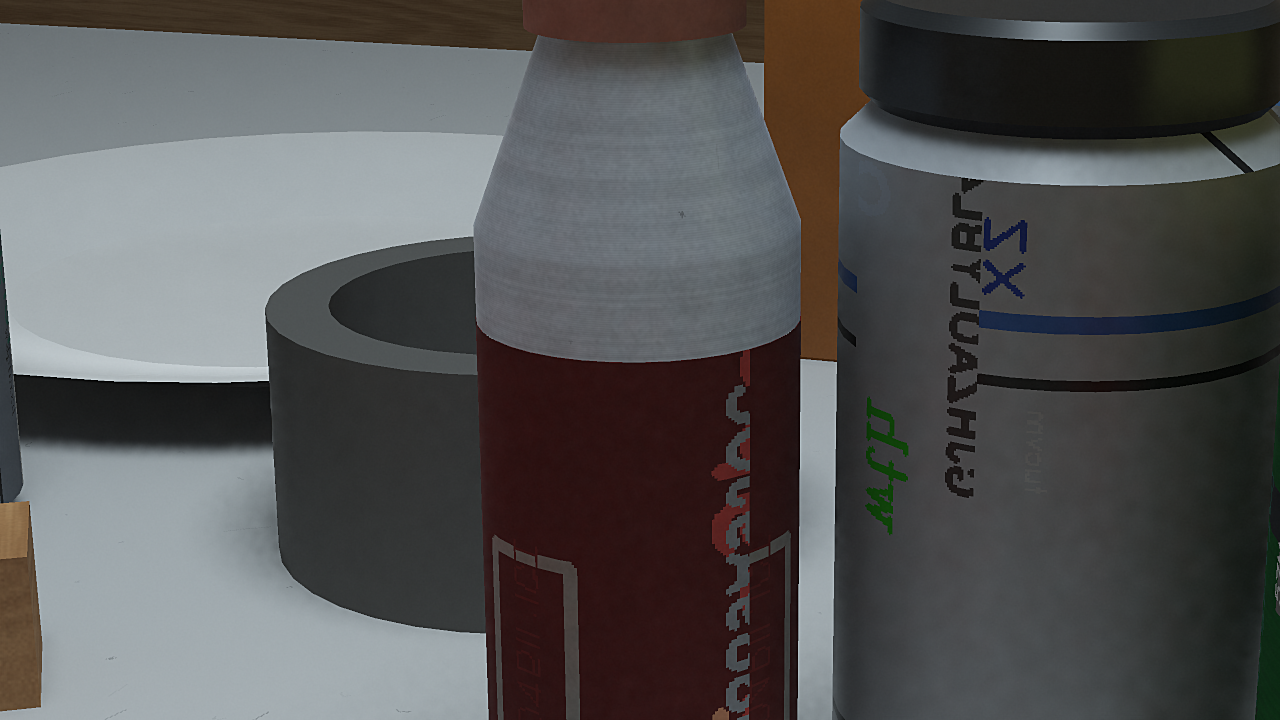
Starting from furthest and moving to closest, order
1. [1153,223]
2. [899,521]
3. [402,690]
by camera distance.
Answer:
[402,690], [899,521], [1153,223]

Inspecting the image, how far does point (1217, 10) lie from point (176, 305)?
1.197ft

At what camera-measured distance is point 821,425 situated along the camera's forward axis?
534mm

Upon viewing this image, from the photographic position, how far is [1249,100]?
1.026ft

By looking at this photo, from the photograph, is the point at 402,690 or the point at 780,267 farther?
the point at 402,690

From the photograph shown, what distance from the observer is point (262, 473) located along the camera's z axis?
0.508 metres

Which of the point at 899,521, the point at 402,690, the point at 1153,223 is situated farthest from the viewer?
the point at 402,690

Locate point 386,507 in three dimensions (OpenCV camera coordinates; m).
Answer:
(-0.045, 0.026, 0.426)

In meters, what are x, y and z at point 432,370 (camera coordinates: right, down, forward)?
(-0.036, 0.002, 0.415)

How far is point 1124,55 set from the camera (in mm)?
303

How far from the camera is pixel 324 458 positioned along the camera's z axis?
432 mm

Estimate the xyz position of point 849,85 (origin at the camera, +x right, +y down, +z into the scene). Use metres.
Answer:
(0.049, -0.064, 0.558)

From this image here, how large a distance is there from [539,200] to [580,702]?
0.070 m

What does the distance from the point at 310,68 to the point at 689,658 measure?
2.217 ft

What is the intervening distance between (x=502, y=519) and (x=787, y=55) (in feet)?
0.832

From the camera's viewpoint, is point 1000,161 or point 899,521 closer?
point 1000,161

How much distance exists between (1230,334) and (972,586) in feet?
0.157

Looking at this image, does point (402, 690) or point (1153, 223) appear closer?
point (1153, 223)

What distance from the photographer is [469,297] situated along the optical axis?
49.6 centimetres

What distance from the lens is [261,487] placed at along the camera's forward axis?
50.0 centimetres

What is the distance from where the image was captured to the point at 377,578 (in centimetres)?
43.1

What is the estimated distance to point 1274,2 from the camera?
0.319 meters

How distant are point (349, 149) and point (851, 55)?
23.6cm
